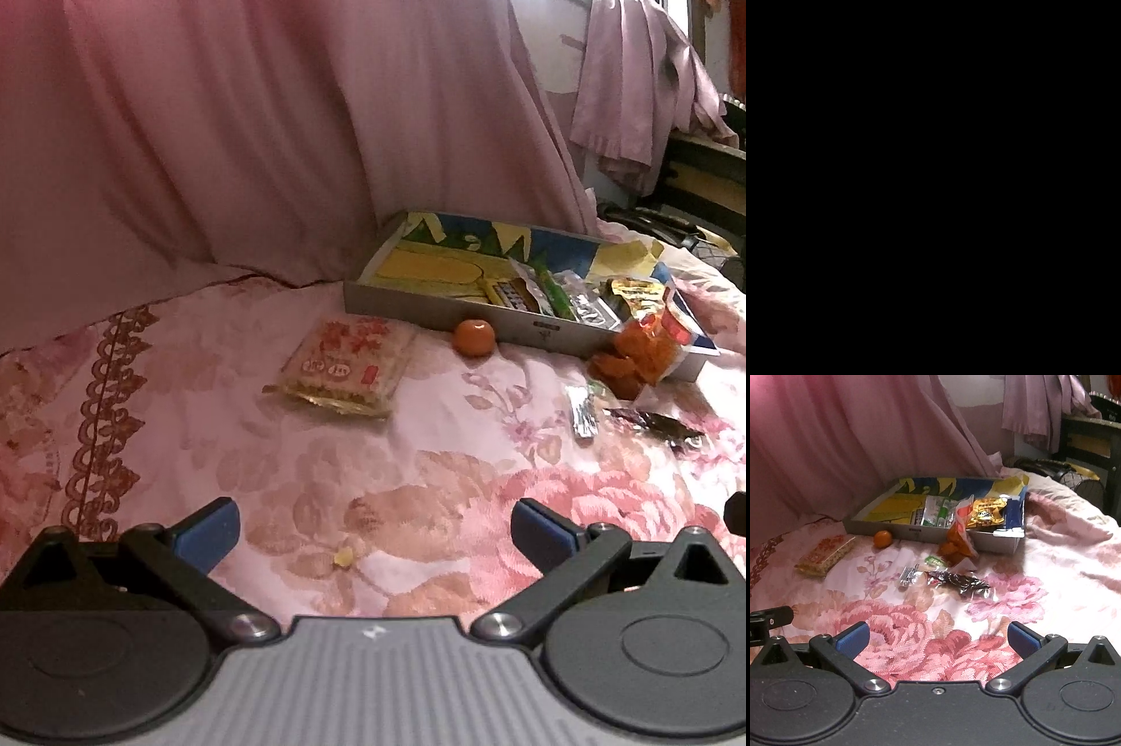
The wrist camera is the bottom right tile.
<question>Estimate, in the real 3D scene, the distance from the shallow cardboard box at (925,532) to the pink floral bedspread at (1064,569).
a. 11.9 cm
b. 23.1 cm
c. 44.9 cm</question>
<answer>b</answer>
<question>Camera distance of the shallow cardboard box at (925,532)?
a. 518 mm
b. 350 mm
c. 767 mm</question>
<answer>b</answer>
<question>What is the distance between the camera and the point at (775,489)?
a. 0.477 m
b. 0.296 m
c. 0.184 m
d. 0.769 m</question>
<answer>a</answer>
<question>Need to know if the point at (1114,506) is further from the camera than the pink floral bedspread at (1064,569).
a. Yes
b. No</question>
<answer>a</answer>
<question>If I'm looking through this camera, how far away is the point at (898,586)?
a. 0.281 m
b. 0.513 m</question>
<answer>a</answer>
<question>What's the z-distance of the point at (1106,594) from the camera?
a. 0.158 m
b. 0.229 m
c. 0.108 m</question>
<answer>b</answer>
